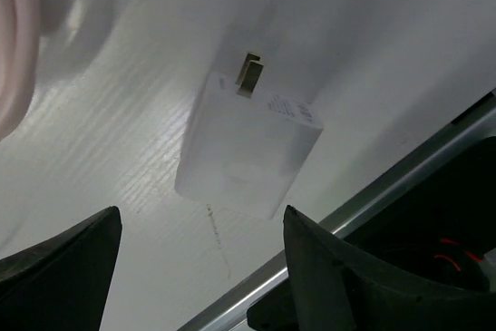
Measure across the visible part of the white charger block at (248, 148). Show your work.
Actual span ~ 6.0 cm
Opposite edges: (228, 208), (268, 90)
Span in the image = sqrt((268 - 228)**2 + (208 - 90)**2) = 125 px
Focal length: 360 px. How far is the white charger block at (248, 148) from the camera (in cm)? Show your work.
Distance from the camera = focal length * actual span / span in the image = 360 * 6.0 / 125 = 17.3 cm
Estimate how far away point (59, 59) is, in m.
0.169
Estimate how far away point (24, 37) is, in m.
0.119
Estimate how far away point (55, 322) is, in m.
0.092
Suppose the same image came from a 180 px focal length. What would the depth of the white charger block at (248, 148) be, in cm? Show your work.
Distance from the camera = focal length * actual span / span in the image = 180 * 6.0 / 125 = 8.6 cm
